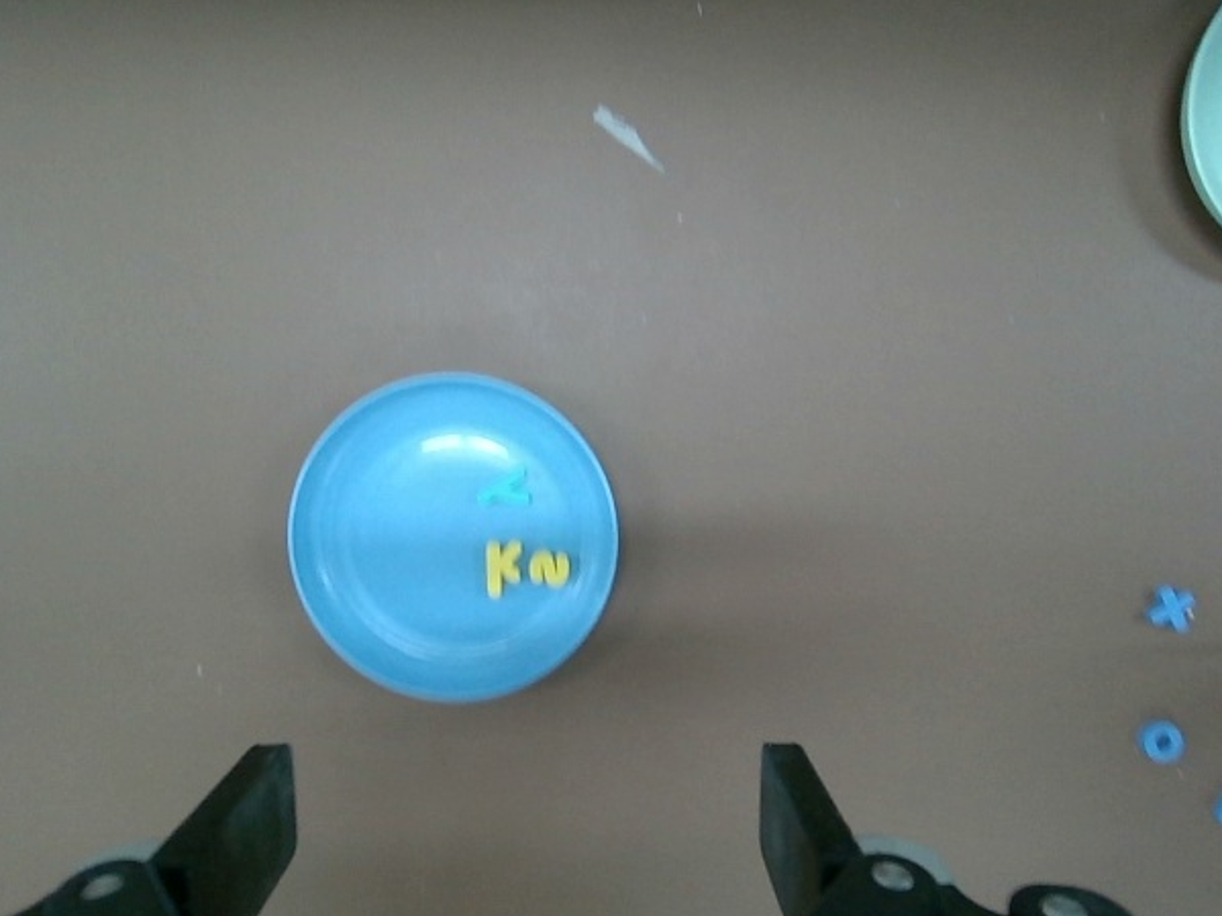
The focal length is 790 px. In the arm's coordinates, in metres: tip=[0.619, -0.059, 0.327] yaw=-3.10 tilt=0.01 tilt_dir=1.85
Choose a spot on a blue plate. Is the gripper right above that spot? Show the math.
Blue plate: at (453, 525)
Spot straight below the gripper: (561, 507)
Offset right in the picture ≈ -0.067 m
Offset up in the picture ≈ -0.009 m
Picture right, in the arm's axes = (cos(yaw), sin(yaw)) = (cos(-3.10), sin(-3.10)) = (-0.999, -0.042)
Picture up, in the arm's axes = (-sin(yaw), cos(yaw)) = (0.042, -0.999)
Move = offset right × picture right + offset up × picture up = -0.067 × (-0.999, -0.042) + (-0.009) × (0.042, -0.999) = (0.067, 0.012) m
New position = tip + move = (0.619, -0.059) + (0.067, 0.012) = (0.686, -0.047) m
Distance to move = √(0.067² + 0.012²) = 0.068 m
Lined up (within 0.02 m)? 0.068 ≥ 0.02, so no
